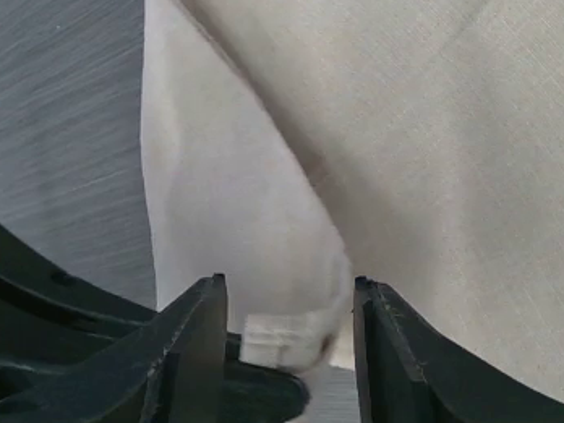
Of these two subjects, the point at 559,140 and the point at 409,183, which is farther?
the point at 409,183

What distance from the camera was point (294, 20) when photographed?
296 mm

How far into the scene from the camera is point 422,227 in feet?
0.850

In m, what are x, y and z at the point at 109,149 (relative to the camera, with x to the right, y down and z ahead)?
(-0.104, -0.037, 0.387)

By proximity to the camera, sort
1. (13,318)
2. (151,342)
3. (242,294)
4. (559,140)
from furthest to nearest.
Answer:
1. (242,294)
2. (559,140)
3. (13,318)
4. (151,342)

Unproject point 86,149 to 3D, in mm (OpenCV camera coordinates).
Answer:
(-122, -38, 400)

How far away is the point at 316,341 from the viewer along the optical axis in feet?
0.652

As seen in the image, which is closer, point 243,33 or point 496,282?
point 496,282

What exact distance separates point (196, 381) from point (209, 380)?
15mm

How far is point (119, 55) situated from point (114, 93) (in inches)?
0.86

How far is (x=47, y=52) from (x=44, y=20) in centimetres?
2.1

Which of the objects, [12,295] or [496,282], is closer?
[12,295]

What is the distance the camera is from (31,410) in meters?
0.072

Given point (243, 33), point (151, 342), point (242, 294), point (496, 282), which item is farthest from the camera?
point (243, 33)

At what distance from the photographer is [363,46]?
0.904ft

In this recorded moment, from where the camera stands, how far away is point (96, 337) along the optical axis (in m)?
0.186

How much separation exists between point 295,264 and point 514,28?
0.417 feet

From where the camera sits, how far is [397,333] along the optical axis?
0.107 meters

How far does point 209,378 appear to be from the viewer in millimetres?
124

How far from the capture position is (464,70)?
9.76 inches

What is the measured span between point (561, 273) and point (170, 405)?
0.184 metres

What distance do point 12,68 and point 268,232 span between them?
0.879ft

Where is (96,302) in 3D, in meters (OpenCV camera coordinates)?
(-0.057, 0.028, 0.197)
